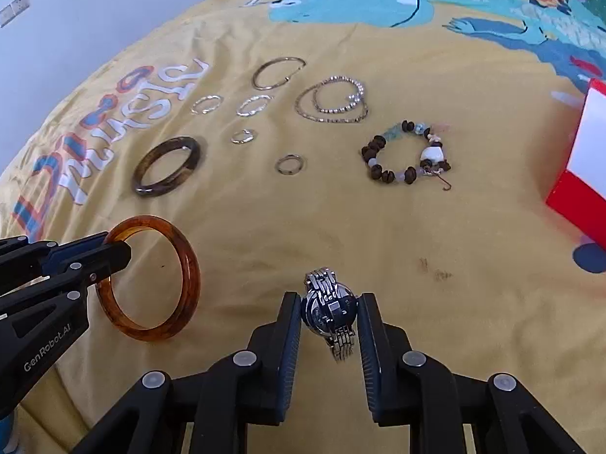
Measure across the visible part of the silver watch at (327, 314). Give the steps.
Real size ~ 2.2 cm
Edge pixels: (310, 329), (353, 293)
Size in pixels = sqrt((353 - 310)**2 + (329 - 293)**2) = 56 px
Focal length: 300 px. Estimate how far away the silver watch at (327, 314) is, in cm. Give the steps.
Depth = focal length * real size / size in pixels = 300 * 2.2 / 56 = 11.8 cm
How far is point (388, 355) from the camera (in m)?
0.079
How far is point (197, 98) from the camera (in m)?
0.322
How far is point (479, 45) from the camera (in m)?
0.315
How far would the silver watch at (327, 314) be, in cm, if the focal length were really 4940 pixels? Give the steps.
Depth = focal length * real size / size in pixels = 4940 * 2.2 / 56 = 194.1 cm
